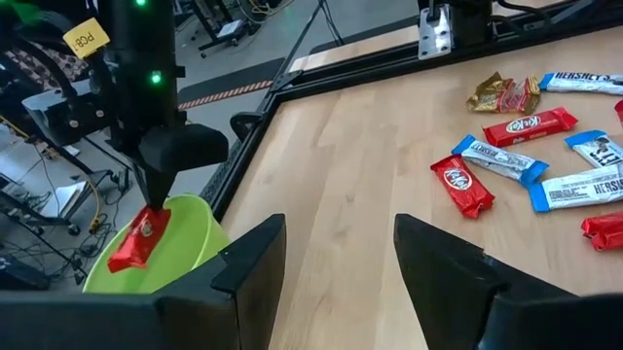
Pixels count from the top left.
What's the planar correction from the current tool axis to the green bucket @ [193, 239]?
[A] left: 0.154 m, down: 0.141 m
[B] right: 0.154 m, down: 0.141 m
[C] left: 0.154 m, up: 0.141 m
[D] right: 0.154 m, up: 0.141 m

A

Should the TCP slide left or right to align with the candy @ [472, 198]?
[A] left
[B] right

B

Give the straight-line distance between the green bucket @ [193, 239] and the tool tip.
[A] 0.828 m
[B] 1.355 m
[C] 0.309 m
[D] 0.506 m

C

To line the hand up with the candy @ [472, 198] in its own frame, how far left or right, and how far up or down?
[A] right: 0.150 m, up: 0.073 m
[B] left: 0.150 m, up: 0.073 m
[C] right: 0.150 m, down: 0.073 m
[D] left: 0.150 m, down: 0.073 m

C

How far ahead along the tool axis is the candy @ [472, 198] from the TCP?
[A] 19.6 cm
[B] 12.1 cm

A

